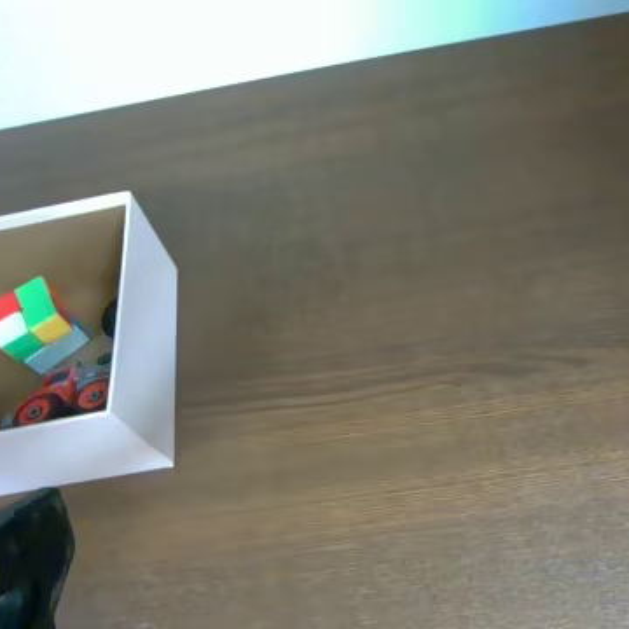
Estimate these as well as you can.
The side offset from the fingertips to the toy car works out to 19.8 cm left.
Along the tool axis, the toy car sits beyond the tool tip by 27.3 cm.
